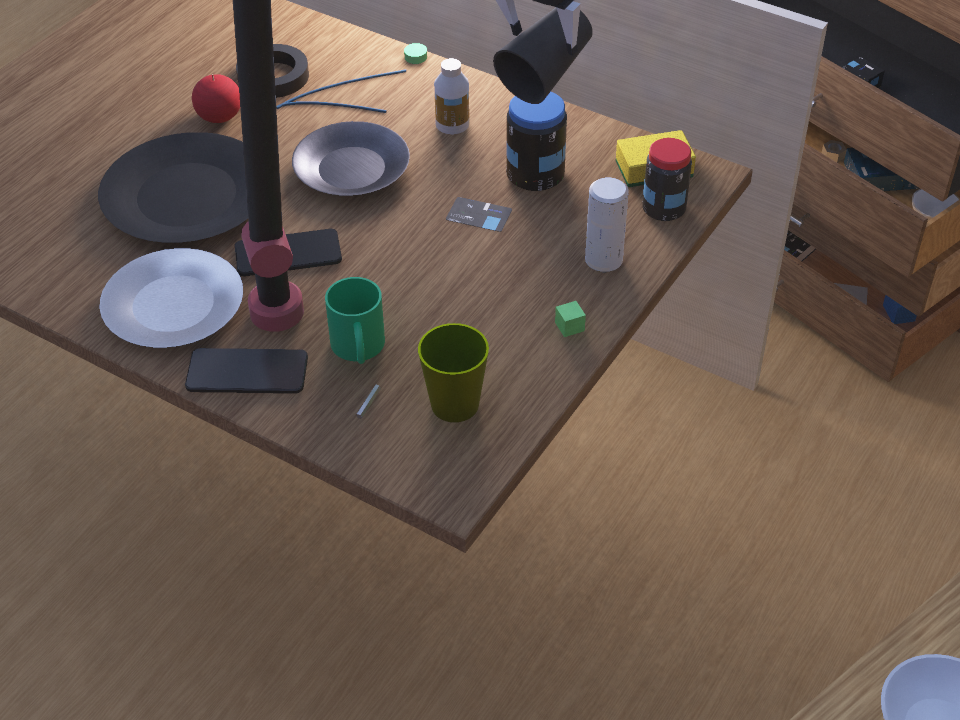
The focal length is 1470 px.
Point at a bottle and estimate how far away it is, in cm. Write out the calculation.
Pixel: (451, 98)
Opposite edges: (451, 59), (451, 133)
Size in pixels = 133 - 59 = 74 px
Real size ≈ 11.7 cm
Distance = focal length * real size / size in pixels = 1470 * 11.7 / 74 = 232.4 cm
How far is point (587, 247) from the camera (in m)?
2.043
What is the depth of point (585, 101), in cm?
256.2
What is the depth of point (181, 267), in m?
2.059
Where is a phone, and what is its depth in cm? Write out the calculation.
Pixel: (247, 370)
Opposite edges: (188, 370), (305, 371)
Size in pixels = sqrt((305 - 188)^2 + (371 - 370)^2) = 117 px
Real size ≈ 15.4 cm
Distance = focal length * real size / size in pixels = 1470 * 15.4 / 117 = 193.5 cm
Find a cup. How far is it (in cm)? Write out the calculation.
Pixel: (539, 57)
Opposite edges: (522, 33), (567, 68)
Size in pixels = sqrt((567 - 522)^2 + (68 - 33)^2) = 57 px
Real size ≈ 7.0 cm
Distance = focal length * real size / size in pixels = 1470 * 7.0 / 57 = 180.5 cm
